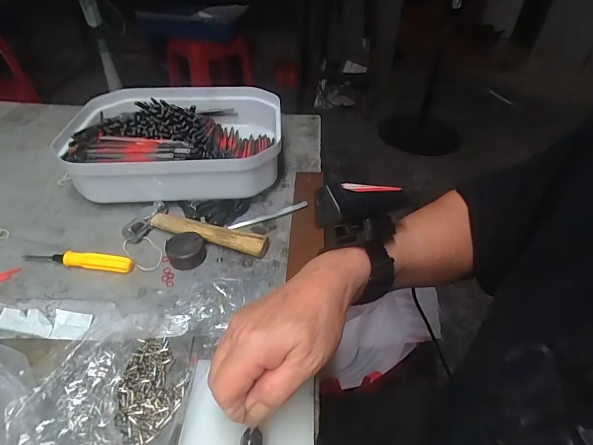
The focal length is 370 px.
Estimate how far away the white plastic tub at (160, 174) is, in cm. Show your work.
Edge pixels: (50, 148), (281, 140)
Real span parallel to the image plane ≈ 31.6 cm
Span in pixels = √((281 − 50)² + (148 − 140)²) = 231 px
Distance = focal length × real span / span in pixels = 370 × 31.6 / 231 = 50.6 cm
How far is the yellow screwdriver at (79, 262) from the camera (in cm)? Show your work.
Edge pixels: (25, 255), (133, 268)
Real span parallel to the image plane ≈ 11.2 cm
Span in pixels = √((133 − 25)² + (268 − 255)²) = 109 px
Distance = focal length × real span / span in pixels = 370 × 11.2 / 109 = 38.0 cm
